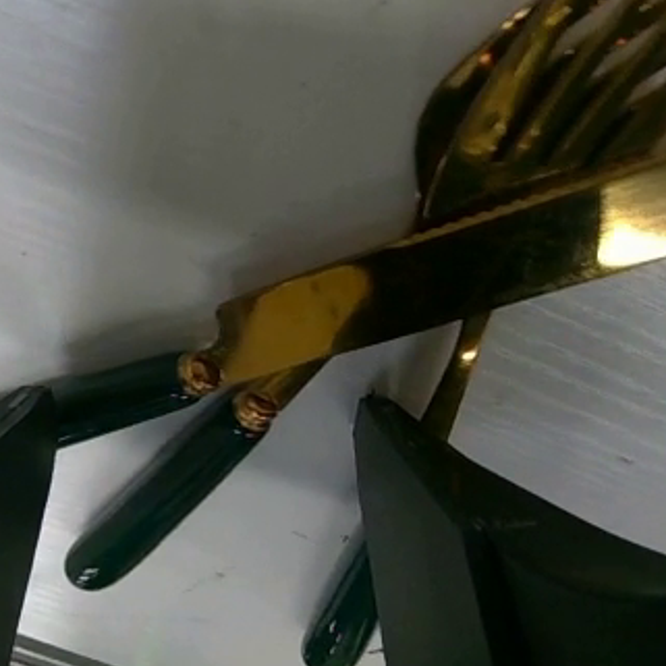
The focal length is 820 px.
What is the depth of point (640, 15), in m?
0.093
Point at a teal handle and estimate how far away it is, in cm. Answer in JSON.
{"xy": [193, 465], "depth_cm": 16.6}
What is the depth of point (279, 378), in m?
0.141
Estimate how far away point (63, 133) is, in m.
0.121
